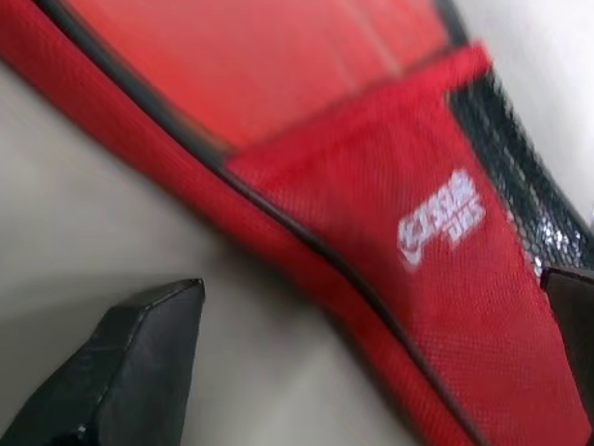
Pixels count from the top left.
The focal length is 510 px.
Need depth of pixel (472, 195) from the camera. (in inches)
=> 5.8 in.
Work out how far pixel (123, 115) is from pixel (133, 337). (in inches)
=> 1.9 in.
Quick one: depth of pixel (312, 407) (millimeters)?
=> 112 mm.
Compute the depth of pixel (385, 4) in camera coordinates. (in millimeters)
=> 167 mm.
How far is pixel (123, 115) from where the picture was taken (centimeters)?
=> 9.9 cm.
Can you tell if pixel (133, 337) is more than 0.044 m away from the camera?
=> Yes.
